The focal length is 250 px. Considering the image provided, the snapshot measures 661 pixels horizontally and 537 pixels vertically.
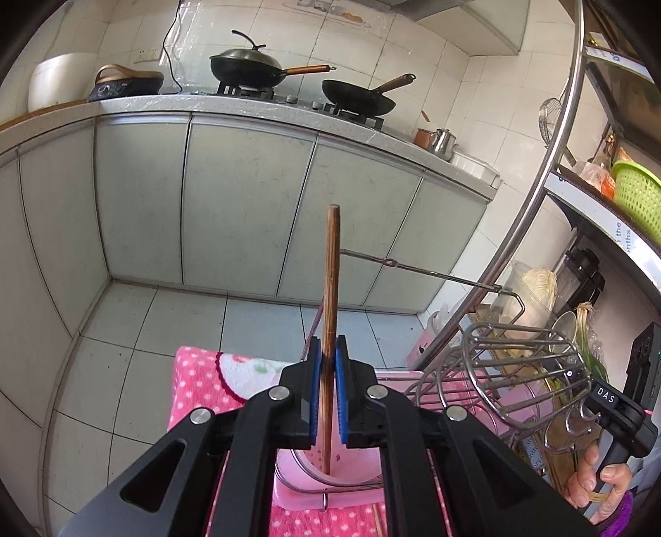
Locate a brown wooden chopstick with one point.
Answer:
(331, 280)

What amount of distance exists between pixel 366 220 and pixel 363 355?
1.808 ft

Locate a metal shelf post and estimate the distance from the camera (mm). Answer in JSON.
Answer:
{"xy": [537, 198], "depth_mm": 379}

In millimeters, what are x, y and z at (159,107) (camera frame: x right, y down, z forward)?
(-497, -508, 492)

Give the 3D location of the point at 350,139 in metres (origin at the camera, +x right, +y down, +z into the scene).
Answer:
(0.068, -0.425, 0.687)

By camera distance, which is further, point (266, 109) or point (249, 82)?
point (249, 82)

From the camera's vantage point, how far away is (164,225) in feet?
2.45

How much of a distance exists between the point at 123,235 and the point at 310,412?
1.03 meters

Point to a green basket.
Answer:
[636,198]

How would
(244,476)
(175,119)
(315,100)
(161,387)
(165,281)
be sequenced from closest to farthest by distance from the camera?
(244,476) < (175,119) < (161,387) < (165,281) < (315,100)

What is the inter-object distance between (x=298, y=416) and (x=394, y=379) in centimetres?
29.9

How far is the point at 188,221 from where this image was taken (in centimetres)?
76.0

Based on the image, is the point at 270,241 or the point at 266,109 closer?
the point at 266,109

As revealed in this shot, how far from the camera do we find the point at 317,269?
1.00 meters

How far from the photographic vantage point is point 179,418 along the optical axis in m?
0.21

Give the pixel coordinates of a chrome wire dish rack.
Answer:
(516, 372)

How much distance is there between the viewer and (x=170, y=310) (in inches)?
34.45

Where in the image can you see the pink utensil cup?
(336, 470)

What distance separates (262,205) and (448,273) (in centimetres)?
89.7

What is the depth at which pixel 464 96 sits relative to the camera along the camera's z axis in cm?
100.1

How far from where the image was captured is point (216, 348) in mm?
826

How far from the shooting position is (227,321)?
93.8 centimetres
